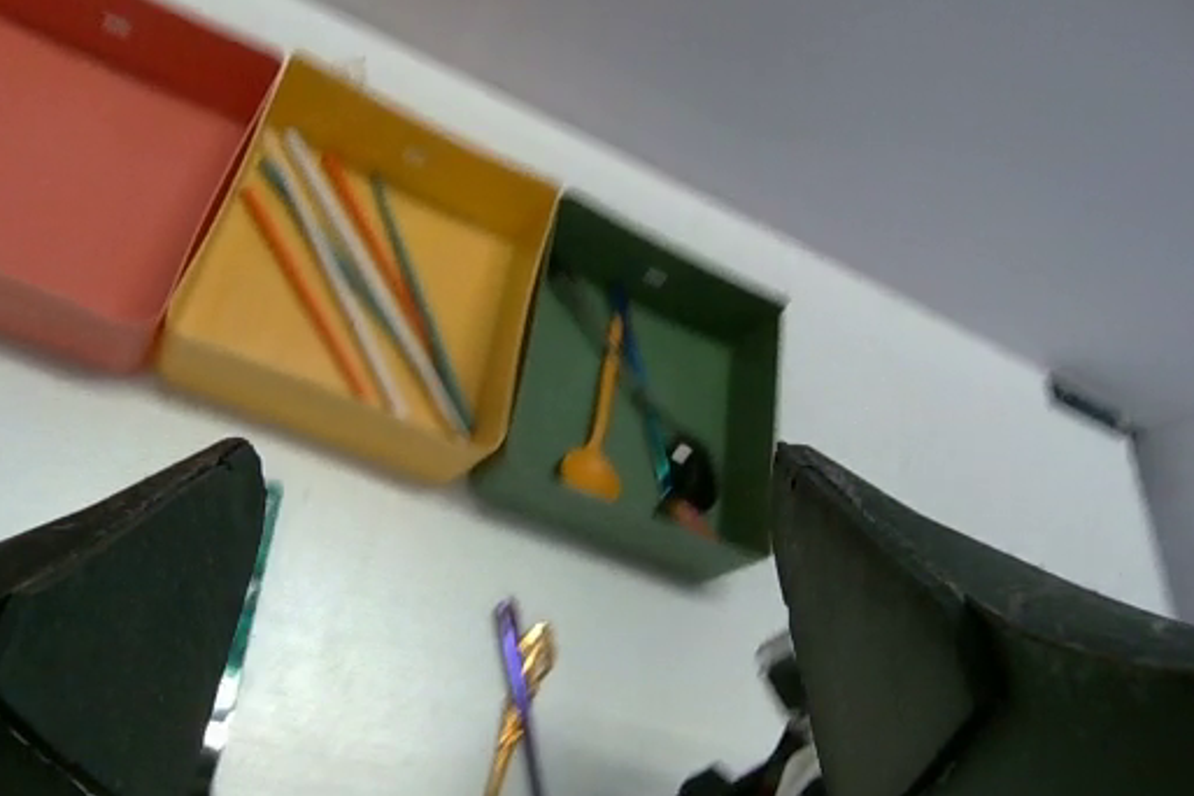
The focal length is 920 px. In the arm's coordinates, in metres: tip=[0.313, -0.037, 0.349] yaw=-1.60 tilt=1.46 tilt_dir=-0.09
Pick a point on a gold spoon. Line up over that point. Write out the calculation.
Gold spoon: pixel (534, 645)
Going straight down, the gripper lands at: (164, 748)
Gap right in the image: about 0.182 m
Gap up in the image: about 0.067 m
Image right, in the arm's axes = (cos(yaw), sin(yaw)) = (cos(-1.60), sin(-1.60)) = (-0.029, -1.000)
Image up, in the arm's axes = (-sin(yaw), cos(yaw)) = (1.000, -0.029)
Move = gap right * image right + gap up * image up = 0.182 * (-0.029, -1.000) + 0.067 * (1.000, -0.029) = (0.062, -0.184) m
Goal = tip + move = (0.313, -0.037) + (0.062, -0.184) = (0.375, -0.221) m
Length of the move = sqrt(0.062^2 + (-0.184)^2) = 0.194 m
Lined up already (within 0.02 m)? 0.194 >= 0.02, so no
